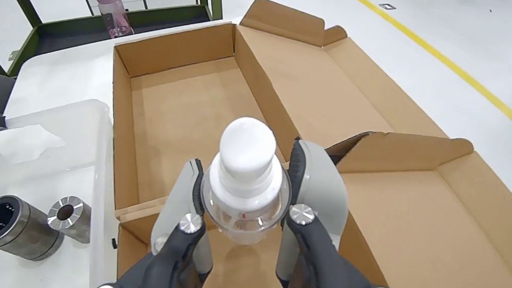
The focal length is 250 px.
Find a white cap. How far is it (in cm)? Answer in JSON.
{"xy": [246, 173], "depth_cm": 8.2}
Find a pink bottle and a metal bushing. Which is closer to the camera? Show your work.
Pink bottle: at (112, 10), depth ≈ 72.4 cm
Metal bushing: at (10, 225), depth ≈ 22.6 cm
Comparison: 22.6 < 72.4
Closer: metal bushing
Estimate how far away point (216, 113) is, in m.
0.40
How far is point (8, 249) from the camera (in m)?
0.24
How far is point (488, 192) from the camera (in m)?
0.31
